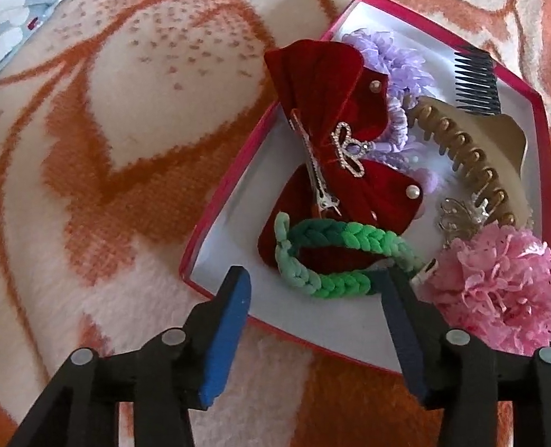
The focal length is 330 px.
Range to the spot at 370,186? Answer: 6.3 in.
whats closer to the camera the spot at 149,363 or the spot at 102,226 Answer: The spot at 149,363.
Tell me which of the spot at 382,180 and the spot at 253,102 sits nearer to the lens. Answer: The spot at 382,180.
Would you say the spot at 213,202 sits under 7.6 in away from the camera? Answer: Yes.
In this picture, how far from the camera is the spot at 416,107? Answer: 7.5 in.
